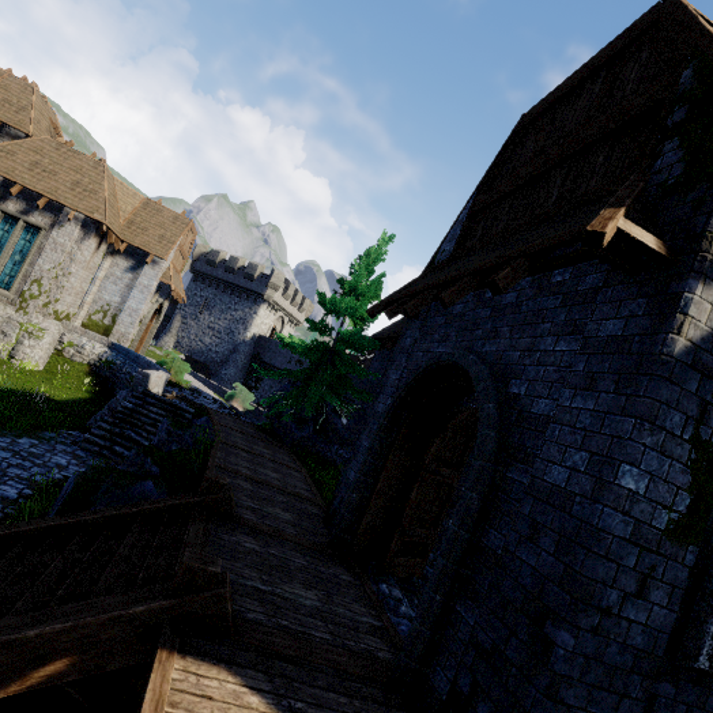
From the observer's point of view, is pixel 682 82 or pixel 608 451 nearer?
pixel 608 451

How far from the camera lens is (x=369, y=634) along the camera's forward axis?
18.0 feet

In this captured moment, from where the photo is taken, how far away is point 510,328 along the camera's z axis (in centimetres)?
589

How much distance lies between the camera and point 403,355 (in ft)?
29.7

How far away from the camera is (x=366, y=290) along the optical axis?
17.2m

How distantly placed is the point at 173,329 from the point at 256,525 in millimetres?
44253

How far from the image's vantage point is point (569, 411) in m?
4.26

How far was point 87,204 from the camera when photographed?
21024 mm

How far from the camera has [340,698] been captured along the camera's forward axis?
407cm

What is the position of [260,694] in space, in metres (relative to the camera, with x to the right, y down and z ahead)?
(-0.82, 2.87, 3.66)

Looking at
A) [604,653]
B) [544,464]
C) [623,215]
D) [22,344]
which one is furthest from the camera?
[22,344]

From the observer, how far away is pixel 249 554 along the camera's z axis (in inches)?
244

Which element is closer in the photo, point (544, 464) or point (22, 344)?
point (544, 464)

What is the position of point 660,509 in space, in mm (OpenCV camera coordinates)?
(2421, 1224, 3577)

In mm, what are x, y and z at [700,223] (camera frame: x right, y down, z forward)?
(2917, -1129, 3828)

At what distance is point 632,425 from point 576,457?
568mm

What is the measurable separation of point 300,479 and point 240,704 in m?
8.87

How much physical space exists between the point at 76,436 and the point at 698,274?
16.3 metres

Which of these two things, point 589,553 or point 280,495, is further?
point 280,495

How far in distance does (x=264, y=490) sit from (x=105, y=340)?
17.4 m

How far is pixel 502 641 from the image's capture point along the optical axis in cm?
383

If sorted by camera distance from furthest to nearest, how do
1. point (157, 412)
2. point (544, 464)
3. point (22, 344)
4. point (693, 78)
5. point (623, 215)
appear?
1. point (22, 344)
2. point (157, 412)
3. point (693, 78)
4. point (544, 464)
5. point (623, 215)

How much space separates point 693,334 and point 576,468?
144cm
